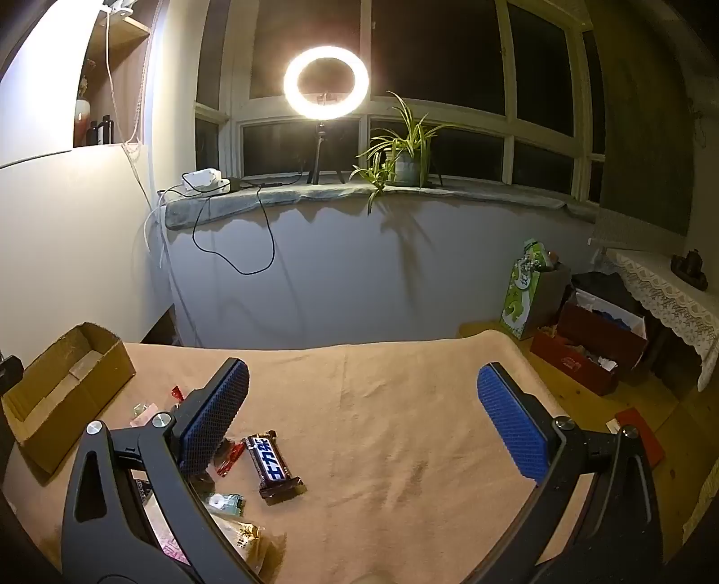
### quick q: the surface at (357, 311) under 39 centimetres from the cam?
no

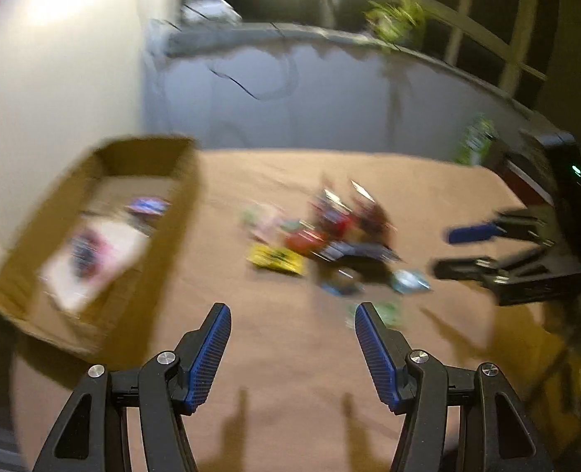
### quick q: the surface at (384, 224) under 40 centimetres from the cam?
yes

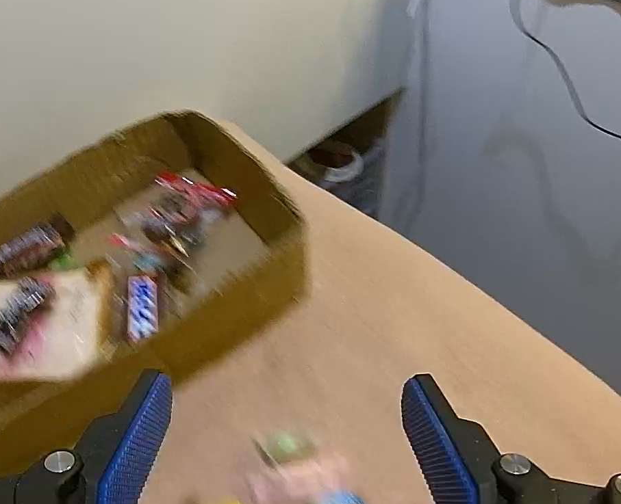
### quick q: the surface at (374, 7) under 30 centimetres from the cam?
no

